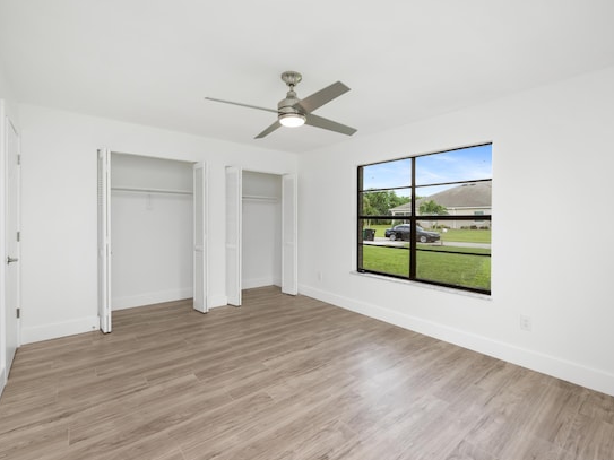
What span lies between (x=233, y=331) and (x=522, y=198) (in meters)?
3.45

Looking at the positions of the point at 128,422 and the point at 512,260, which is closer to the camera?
the point at 128,422

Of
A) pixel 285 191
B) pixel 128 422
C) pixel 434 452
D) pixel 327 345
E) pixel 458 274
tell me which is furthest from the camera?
pixel 458 274

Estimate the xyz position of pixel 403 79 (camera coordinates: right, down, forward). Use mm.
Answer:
(844, -1310, 2693)

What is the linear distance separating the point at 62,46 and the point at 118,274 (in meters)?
3.34

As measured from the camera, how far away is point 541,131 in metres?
2.74

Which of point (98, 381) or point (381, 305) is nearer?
point (98, 381)

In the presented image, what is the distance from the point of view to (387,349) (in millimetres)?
3257

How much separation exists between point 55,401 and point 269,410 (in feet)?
5.23

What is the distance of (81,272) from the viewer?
12.7 ft

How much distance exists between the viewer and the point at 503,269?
300cm

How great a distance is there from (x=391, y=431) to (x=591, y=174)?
2.54 meters

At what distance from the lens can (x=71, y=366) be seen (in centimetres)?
298

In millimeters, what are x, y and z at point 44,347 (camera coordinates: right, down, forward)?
(-2735, 1232, 3430)

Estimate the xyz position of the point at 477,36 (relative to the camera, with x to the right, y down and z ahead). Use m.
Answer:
(1.15, -1.30, 2.05)

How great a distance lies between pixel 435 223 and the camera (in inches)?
151

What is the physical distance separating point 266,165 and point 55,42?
3.32m

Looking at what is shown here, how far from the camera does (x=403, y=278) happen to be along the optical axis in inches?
161

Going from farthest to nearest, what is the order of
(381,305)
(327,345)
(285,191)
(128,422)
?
(285,191)
(381,305)
(327,345)
(128,422)

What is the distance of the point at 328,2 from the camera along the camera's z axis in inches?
70.0

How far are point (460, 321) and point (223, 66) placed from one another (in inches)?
134

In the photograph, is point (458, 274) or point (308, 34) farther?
point (458, 274)

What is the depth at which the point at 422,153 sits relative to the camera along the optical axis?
3.75 metres
